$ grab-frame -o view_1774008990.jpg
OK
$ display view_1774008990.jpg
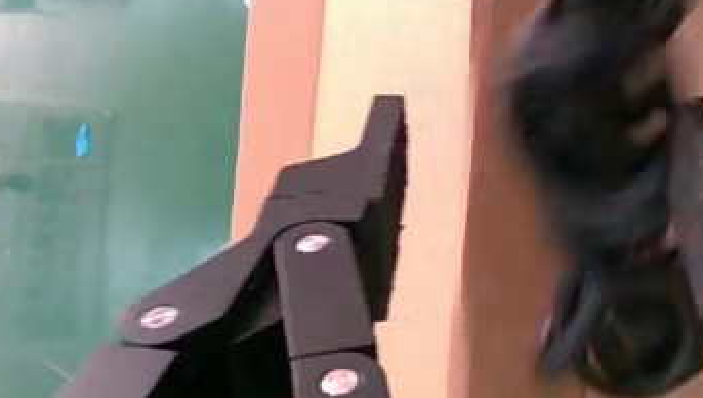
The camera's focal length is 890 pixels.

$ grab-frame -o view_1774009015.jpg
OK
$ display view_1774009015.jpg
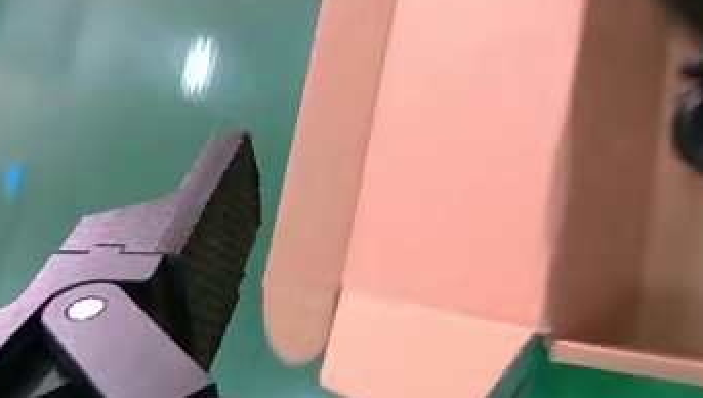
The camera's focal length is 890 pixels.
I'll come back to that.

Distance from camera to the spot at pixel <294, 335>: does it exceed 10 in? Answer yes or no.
Yes.
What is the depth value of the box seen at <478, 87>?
14.7 in.
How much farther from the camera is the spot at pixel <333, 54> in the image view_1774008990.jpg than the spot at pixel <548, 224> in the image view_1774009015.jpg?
2.7 in.
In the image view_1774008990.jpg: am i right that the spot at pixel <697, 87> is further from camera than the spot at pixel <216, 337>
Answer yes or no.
Yes.
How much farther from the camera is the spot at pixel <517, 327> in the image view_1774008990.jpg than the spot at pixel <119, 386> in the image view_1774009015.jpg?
7.0 in.
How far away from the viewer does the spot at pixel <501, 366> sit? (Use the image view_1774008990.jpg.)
10.9 in.
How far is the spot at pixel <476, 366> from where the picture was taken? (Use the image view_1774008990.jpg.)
10.8 in.
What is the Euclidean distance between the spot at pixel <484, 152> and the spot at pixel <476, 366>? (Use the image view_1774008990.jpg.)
2.6 in.
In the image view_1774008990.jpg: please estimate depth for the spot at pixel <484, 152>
10.5 in.
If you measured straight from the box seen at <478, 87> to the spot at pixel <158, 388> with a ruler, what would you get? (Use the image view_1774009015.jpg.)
11.5 in.
